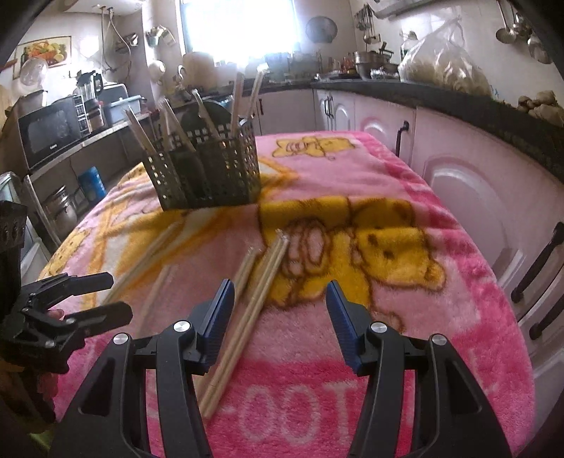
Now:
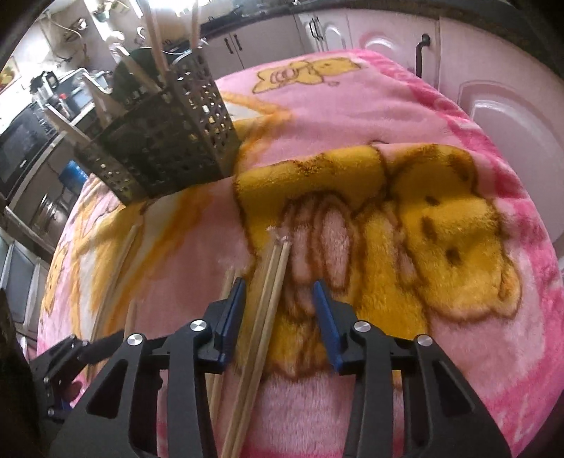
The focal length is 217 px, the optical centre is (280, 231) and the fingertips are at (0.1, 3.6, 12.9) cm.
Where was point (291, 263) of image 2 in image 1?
[288, 250]
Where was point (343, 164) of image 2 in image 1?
[325, 204]
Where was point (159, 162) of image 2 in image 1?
[208, 184]
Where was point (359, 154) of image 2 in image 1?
[336, 200]
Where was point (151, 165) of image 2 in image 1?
[201, 185]
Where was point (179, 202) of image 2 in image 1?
[216, 213]
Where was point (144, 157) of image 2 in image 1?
[198, 178]
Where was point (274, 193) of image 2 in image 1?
[282, 215]
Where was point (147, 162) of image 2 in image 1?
[199, 182]
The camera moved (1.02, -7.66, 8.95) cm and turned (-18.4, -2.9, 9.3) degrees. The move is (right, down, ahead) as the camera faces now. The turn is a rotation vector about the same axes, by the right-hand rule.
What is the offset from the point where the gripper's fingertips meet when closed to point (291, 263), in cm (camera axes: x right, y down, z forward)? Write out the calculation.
In image 1: (288, 250)
Lens distortion: small
With the camera's turn undone = (288, 250) rotated by (18.4, 2.9, -9.3) degrees = (297, 177)
Disparity in y = 177 - 263 = -86 px
Pixels from centre = 177 - 231 = -54 px
Depth = (focal length * move down - pixels from centre * move ahead) / disparity = (217 * (-7.66) - (-54) * 8.95) / (-86) = (-1662.22 - (-483.3)) / (-86) = -1178.92 / (-86) = 13.7 cm
Right of the camera = (x - centre x) * depth / focal length = (291 - 280) * 13.7 / 217 = 0.7 cm
Down from the camera = (y - centre y) * depth / focal length = (263 - 231) * 13.7 / 217 = 2.0 cm
Offset = (right, down, depth) - fingertips = (0.7, 2.0, 13.7) - (0.1, 3.6, 12.9) = (0.6, -1.6, 0.8) cm
Is that point where the fingertips would close? maybe
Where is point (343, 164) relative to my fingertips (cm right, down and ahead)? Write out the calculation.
In image 1: (325, 204)
Lens distortion: small
With the camera's turn undone = (325, 204) rotated by (18.4, 2.9, -9.3) degrees = (330, 118)
Disparity in y = 118 - 164 = -46 px
Pixels from centre = 118 - 231 = -113 px
Depth = (focal length * move down - pixels from centre * move ahead) / disparity = (217 * (-7.66) - (-113) * 8.95) / (-46) = (-1662.22 - (-1011.35)) / (-46) = -650.87 / (-46) = 14.1 cm
Right of the camera: about 4.3 cm
Down from the camera: about -4.7 cm
Offset = (right, down, depth) - fingertips = (4.3, -4.7, 14.1) - (0.1, 3.6, 12.9) = (4.2, -8.3, 1.2) cm
Is that point where the fingertips would close? no
